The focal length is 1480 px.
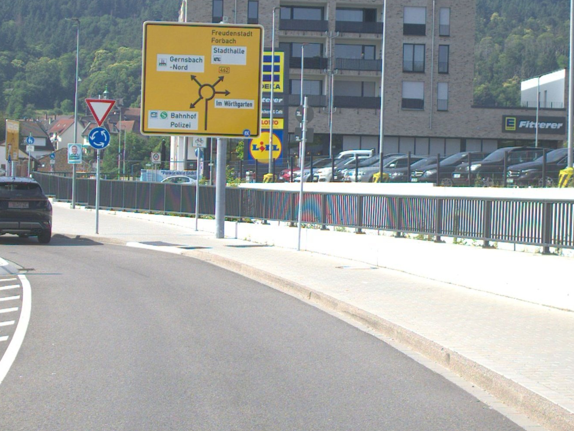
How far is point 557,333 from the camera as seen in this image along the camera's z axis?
15458 mm

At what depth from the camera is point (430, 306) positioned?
62.1ft

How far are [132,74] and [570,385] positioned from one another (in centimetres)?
2972

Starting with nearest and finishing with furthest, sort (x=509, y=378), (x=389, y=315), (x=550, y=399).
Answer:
1. (x=550, y=399)
2. (x=509, y=378)
3. (x=389, y=315)

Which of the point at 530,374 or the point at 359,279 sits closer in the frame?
the point at 530,374

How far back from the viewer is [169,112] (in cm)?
3836

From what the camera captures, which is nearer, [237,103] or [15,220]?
[15,220]

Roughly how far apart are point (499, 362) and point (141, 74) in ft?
86.9

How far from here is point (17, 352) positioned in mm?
14367

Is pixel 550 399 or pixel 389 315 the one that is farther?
pixel 389 315

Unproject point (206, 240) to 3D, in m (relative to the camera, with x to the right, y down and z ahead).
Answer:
(-1.95, 0.61, 36.13)

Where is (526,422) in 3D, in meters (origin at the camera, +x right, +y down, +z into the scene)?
(1.68, 1.44, 10.45)

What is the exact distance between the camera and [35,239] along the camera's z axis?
37078 mm

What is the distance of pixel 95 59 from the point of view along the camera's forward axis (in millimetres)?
39728

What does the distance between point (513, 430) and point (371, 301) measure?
31.8ft

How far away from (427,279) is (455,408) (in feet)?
42.4

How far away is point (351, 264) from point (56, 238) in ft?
38.1

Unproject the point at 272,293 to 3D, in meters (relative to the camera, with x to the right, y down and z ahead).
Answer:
(-0.22, 1.15, 22.13)

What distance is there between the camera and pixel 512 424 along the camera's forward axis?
10214 mm

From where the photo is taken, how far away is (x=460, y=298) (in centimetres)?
2033

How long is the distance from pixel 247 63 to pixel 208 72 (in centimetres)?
102

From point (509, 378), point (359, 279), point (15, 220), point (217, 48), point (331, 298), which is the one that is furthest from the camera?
point (217, 48)

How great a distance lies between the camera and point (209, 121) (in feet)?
126
